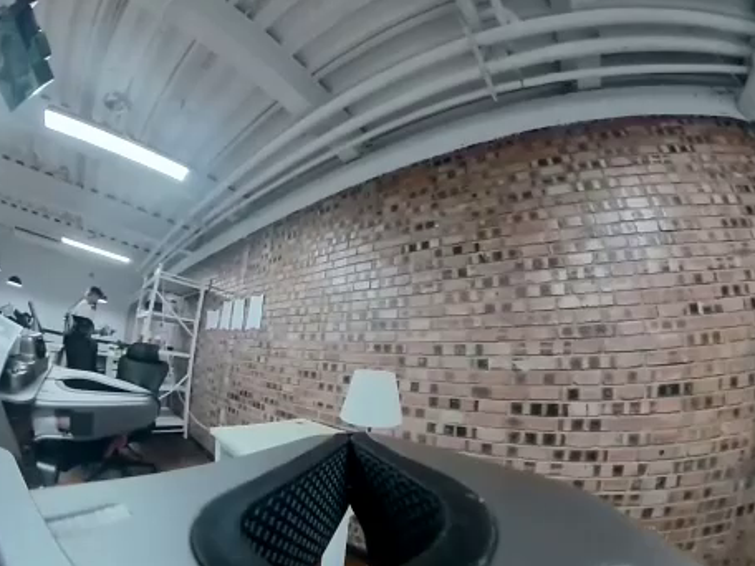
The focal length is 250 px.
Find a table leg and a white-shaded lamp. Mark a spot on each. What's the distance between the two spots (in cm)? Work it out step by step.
Table leg: pixel (336, 543), depth ≈ 55.8 cm
White-shaded lamp: pixel (373, 401), depth ≈ 75.4 cm
Offset across the image ≈ 39.5 cm
Depth offset = 75.4 − 55.8 = 19.6 cm
Total distance = √(offset across the image² + depth offset²) = √(39.5² + 19.6²) = 44.1 cm
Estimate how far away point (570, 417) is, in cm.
72.3
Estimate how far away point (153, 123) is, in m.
1.567
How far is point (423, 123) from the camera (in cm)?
143.7
